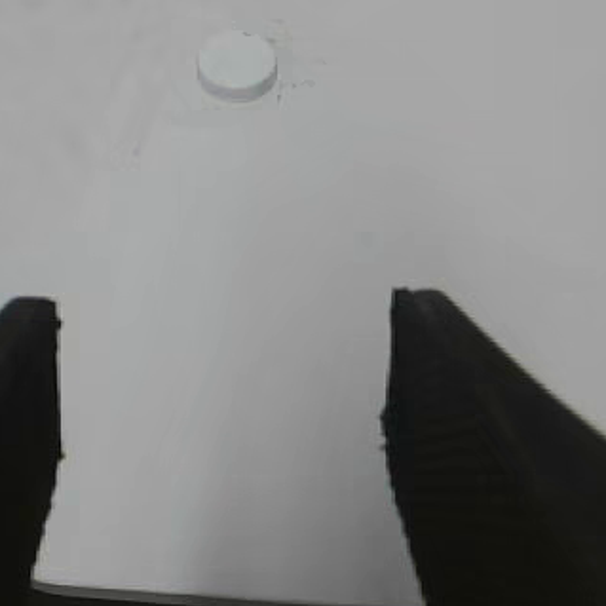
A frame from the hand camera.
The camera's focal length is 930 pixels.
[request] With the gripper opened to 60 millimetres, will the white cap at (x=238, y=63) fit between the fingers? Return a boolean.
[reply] True
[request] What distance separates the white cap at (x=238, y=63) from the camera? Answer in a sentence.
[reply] In camera coordinates, the white cap at (x=238, y=63) has a depth of 450 millimetres.
